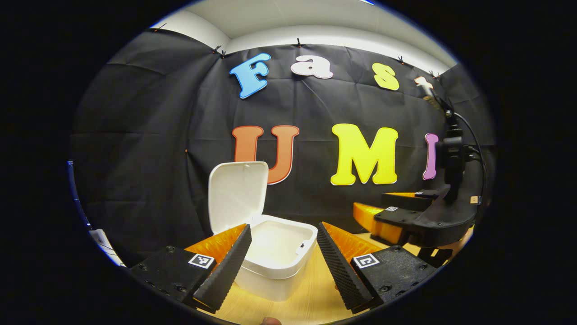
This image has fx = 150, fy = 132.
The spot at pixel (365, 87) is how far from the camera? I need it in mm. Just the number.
585
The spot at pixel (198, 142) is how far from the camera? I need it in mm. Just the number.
627
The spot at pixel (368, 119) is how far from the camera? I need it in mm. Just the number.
579
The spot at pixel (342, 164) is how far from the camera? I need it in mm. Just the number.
593
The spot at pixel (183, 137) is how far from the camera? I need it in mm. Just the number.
614
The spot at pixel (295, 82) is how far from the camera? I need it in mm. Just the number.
644
